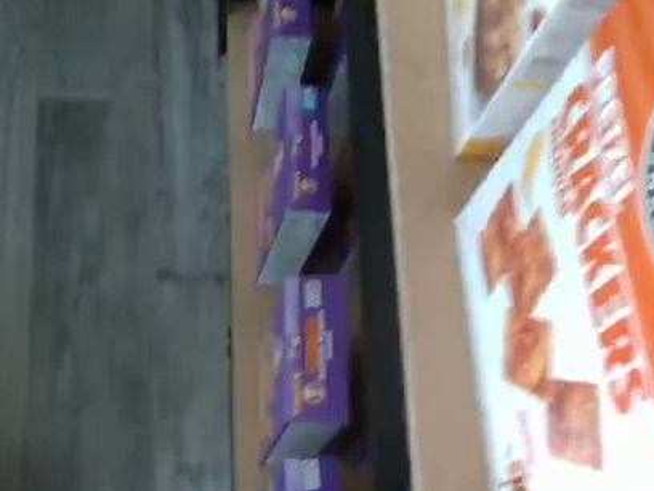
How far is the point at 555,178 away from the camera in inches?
12.47

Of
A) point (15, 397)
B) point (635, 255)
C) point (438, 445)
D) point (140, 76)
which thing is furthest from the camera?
point (140, 76)

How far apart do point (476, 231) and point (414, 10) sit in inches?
5.04

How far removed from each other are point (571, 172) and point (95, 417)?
86.0 centimetres

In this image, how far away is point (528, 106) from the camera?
391 mm

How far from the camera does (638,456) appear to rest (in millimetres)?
267

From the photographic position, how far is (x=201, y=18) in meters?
1.325

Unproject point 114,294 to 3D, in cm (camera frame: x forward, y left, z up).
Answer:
(113.3, 25.0, -5.7)

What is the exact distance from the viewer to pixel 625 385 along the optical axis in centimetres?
27.2

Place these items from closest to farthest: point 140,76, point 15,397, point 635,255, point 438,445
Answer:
point 635,255 → point 438,445 → point 15,397 → point 140,76

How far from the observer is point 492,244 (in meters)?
0.370

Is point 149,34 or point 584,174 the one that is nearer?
point 584,174

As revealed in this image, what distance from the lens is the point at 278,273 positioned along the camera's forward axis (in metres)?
1.053

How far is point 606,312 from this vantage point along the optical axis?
282 millimetres

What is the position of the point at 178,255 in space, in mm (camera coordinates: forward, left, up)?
(1170, 180, -13)

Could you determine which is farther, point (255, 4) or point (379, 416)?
point (255, 4)

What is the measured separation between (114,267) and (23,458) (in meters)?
0.242

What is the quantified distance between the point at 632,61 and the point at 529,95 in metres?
0.111

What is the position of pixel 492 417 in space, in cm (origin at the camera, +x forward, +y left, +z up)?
(37.1, -6.4, -6.6)

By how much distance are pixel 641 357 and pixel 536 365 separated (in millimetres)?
68

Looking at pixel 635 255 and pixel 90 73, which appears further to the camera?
pixel 90 73

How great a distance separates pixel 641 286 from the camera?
263 mm

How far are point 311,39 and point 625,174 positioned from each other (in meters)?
0.771
